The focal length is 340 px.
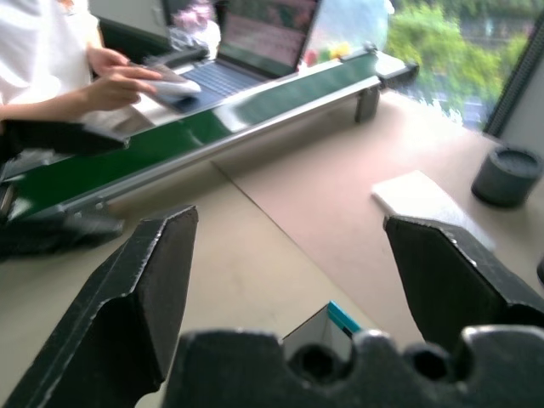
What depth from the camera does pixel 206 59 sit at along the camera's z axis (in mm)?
881

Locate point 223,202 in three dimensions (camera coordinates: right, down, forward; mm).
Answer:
(-55, 0, 428)

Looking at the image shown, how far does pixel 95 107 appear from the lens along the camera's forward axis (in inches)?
21.90

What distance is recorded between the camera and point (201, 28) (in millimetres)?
974

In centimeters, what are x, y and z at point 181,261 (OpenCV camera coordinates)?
(-2.2, 1.5, 8.5)

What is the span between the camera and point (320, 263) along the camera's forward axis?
35.9cm

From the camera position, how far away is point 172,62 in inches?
32.58

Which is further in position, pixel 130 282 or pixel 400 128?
pixel 400 128

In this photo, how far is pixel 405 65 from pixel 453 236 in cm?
57.4

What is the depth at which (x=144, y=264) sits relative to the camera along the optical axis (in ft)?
0.21

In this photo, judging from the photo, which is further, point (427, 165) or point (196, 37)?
point (196, 37)

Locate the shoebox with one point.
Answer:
(340, 319)

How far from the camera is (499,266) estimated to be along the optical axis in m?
0.07

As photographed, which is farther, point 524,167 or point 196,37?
point 196,37

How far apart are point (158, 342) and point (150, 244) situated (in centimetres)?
1.9

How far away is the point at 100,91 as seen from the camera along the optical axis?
54.3 centimetres

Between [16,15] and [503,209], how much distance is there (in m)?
0.89

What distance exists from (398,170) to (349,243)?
0.16 meters
